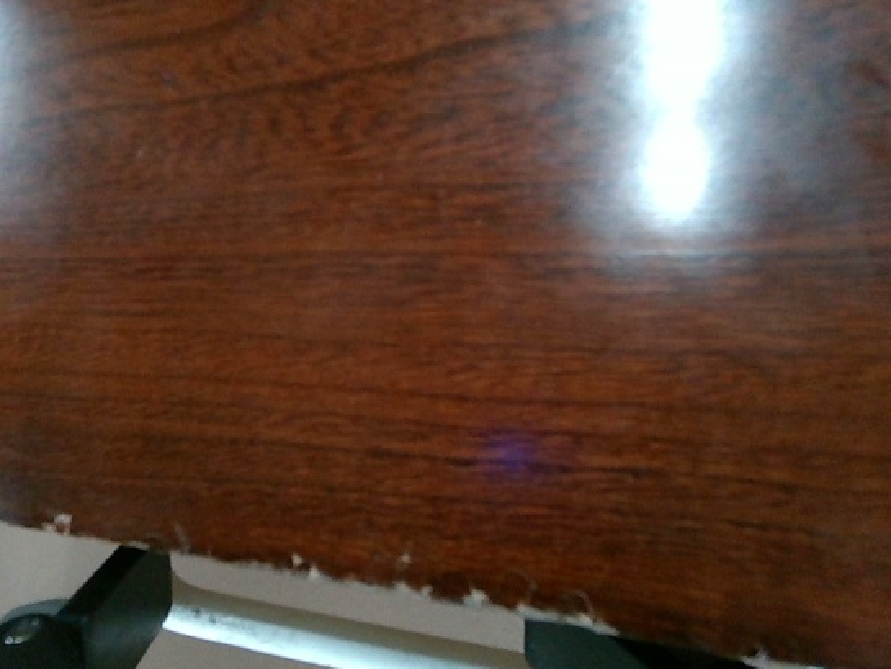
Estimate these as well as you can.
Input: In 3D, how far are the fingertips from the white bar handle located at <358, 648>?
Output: 2.1 centimeters
